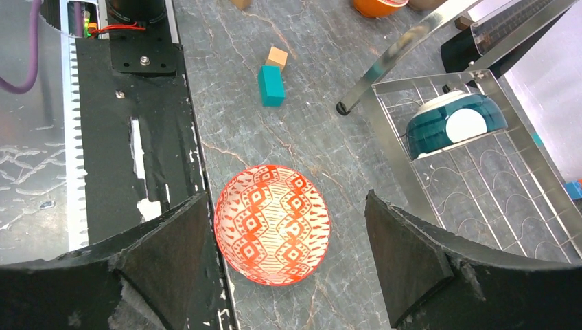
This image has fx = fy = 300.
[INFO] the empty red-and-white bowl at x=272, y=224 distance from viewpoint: 33.4 cm.
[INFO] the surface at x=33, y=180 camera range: 27.2 cm.
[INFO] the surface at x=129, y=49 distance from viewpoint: 35.1 cm.
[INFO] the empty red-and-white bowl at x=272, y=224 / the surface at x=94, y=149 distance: 20.1 cm.
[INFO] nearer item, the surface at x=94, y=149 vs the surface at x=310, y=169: The surface at x=94, y=149.
